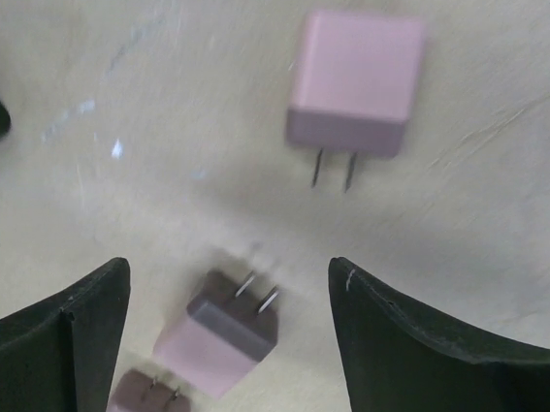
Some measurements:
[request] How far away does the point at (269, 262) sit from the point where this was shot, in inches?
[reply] 7.7 inches
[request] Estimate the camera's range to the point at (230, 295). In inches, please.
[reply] 7.4 inches
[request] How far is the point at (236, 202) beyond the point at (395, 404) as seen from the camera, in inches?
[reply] 3.7 inches
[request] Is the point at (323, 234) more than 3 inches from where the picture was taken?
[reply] yes
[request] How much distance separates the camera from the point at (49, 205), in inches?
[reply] 7.4 inches
